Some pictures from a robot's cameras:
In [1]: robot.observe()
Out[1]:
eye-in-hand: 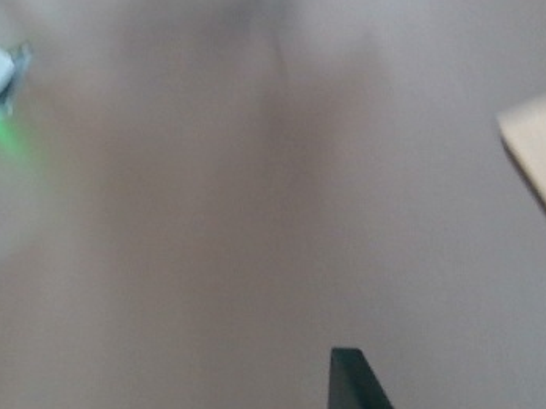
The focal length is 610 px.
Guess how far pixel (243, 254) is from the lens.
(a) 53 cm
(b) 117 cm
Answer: (a) 53 cm
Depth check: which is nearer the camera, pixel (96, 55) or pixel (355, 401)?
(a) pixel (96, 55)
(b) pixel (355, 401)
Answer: (b) pixel (355, 401)
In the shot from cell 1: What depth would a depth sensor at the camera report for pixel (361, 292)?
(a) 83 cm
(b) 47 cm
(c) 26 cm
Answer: (b) 47 cm
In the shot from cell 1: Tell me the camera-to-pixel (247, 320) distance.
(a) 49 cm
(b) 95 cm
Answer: (a) 49 cm
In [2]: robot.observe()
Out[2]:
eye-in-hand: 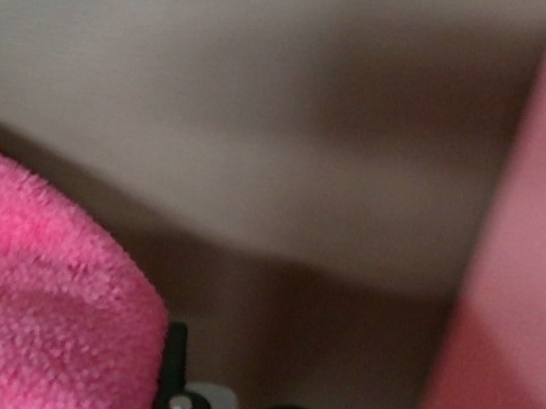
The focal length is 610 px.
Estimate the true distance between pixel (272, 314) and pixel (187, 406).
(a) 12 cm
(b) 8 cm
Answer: (b) 8 cm
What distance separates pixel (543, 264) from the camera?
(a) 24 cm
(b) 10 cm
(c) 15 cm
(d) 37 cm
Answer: (c) 15 cm
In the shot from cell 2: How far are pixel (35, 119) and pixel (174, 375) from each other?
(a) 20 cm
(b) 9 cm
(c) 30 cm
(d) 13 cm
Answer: (b) 9 cm
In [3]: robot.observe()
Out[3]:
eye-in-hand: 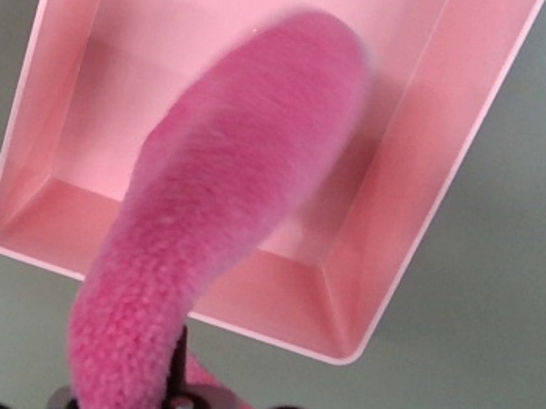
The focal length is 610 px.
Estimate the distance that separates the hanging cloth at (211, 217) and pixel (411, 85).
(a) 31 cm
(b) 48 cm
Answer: (a) 31 cm
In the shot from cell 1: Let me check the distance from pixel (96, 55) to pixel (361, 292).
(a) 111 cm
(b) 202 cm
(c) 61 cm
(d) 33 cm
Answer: (c) 61 cm
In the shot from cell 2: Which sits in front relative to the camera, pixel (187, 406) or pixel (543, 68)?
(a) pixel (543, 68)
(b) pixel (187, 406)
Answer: (b) pixel (187, 406)
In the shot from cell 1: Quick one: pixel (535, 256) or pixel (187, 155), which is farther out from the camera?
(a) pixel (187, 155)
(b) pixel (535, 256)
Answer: (a) pixel (187, 155)
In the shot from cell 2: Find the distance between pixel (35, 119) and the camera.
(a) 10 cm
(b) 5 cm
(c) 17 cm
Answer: (c) 17 cm
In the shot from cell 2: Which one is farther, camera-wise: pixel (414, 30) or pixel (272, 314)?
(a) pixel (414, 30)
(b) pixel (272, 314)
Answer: (b) pixel (272, 314)
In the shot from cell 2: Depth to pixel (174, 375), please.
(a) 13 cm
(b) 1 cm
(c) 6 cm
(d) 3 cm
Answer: (a) 13 cm
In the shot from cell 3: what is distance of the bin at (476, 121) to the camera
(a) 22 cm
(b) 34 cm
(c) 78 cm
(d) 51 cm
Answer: (b) 34 cm
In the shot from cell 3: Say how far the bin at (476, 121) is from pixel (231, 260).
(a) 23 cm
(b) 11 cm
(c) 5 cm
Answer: (a) 23 cm
